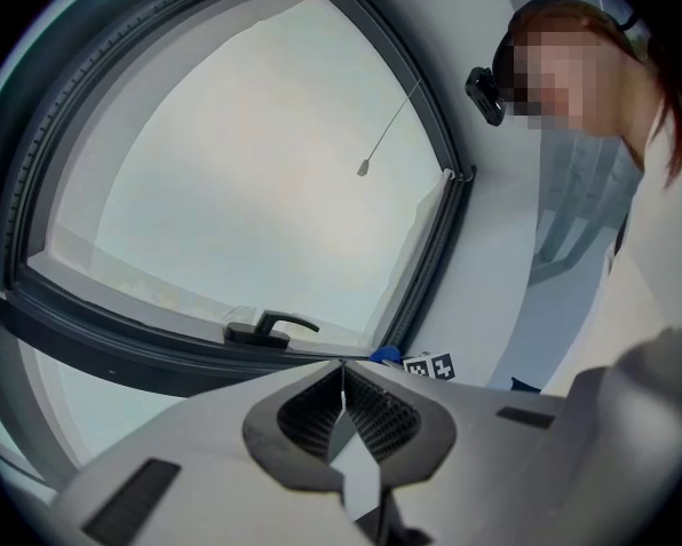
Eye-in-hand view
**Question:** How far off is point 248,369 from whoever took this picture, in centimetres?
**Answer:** 22.5 cm

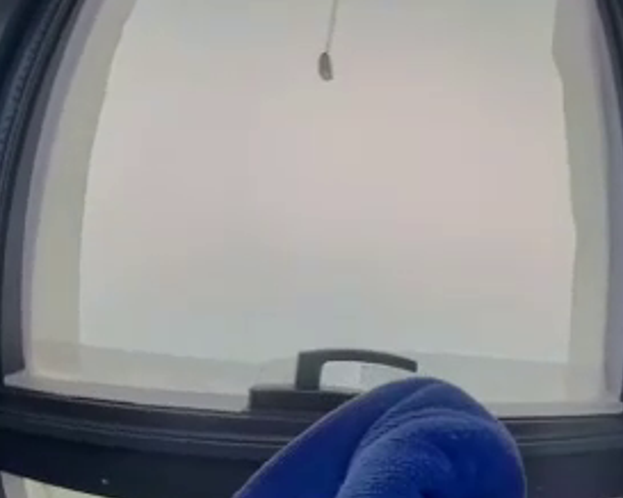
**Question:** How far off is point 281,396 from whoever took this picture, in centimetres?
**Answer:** 32.3 cm

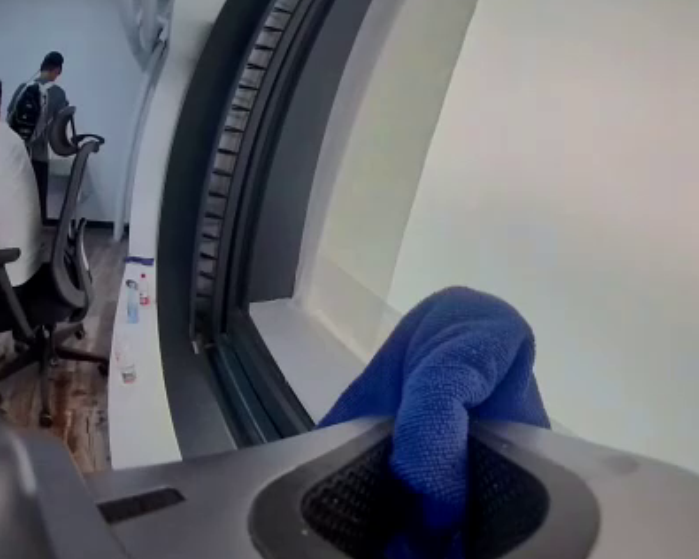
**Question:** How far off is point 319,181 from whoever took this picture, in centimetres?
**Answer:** 19.9 cm

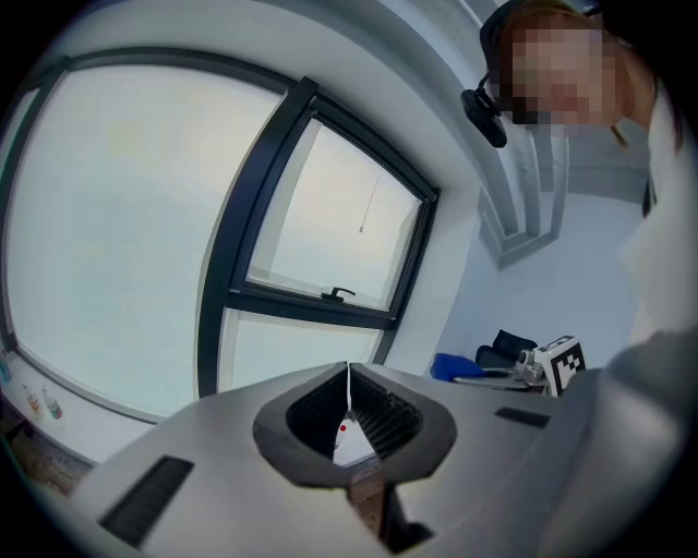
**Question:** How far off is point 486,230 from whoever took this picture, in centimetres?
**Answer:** 88.4 cm

